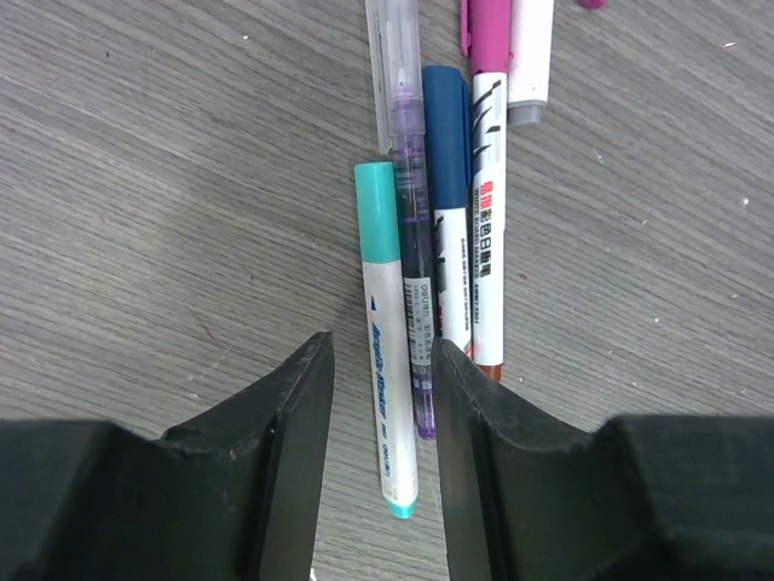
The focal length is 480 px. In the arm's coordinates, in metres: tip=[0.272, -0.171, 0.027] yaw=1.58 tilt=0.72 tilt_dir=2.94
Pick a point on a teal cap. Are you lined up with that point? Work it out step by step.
Teal cap: pixel (375, 178)
Spot straight below the gripper: (378, 342)
Offset right in the image ~ -0.002 m
Offset up in the image ~ 0.052 m
Image right, in the arm's axes = (cos(yaw), sin(yaw)) = (cos(1.58), sin(1.58)) = (-0.009, 1.000)
Image up, in the arm's axes = (-sin(yaw), cos(yaw)) = (-1.000, -0.009)
Move = offset right * image right + offset up * image up = -0.002 * (-0.009, 1.000) + 0.052 * (-1.000, -0.009) = (-0.052, -0.002) m
Target = tip + move = (0.272, -0.171) + (-0.052, -0.002) = (0.220, -0.173) m
Distance to move = sqrt((-0.052)**2 + (-0.002)**2) = 0.052 m
Lined up (within 0.02 m)? 0.052 >= 0.02, so no
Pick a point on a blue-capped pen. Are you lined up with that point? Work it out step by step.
Blue-capped pen: pixel (448, 96)
Spot straight below the gripper: (378, 342)
Offset right in the image ~ 0.020 m
Offset up in the image ~ 0.076 m
Image right, in the arm's axes = (cos(yaw), sin(yaw)) = (cos(1.58), sin(1.58)) = (-0.009, 1.000)
Image up, in the arm's axes = (-sin(yaw), cos(yaw)) = (-1.000, -0.009)
Move = offset right * image right + offset up * image up = 0.020 * (-0.009, 1.000) + 0.076 * (-1.000, -0.009) = (-0.076, 0.019) m
Target = tip + move = (0.272, -0.171) + (-0.076, 0.019) = (0.196, -0.152) m
Distance to move = sqrt((-0.076)**2 + 0.019**2) = 0.078 m
Lined up (within 0.02 m)? 0.078 >= 0.02, so no
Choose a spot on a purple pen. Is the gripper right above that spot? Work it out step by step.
Purple pen: pixel (393, 21)
Spot straight below the gripper: (378, 342)
Offset right in the image ~ 0.003 m
Offset up in the image ~ 0.096 m
Image right, in the arm's axes = (cos(yaw), sin(yaw)) = (cos(1.58), sin(1.58)) = (-0.009, 1.000)
Image up, in the arm's axes = (-sin(yaw), cos(yaw)) = (-1.000, -0.009)
Move = offset right * image right + offset up * image up = 0.003 * (-0.009, 1.000) + 0.096 * (-1.000, -0.009) = (-0.096, 0.002) m
Target = tip + move = (0.272, -0.171) + (-0.096, 0.002) = (0.176, -0.169) m
Distance to move = sqrt((-0.096)**2 + 0.002**2) = 0.096 m
Lined up (within 0.02 m)? 0.096 >= 0.02, so no
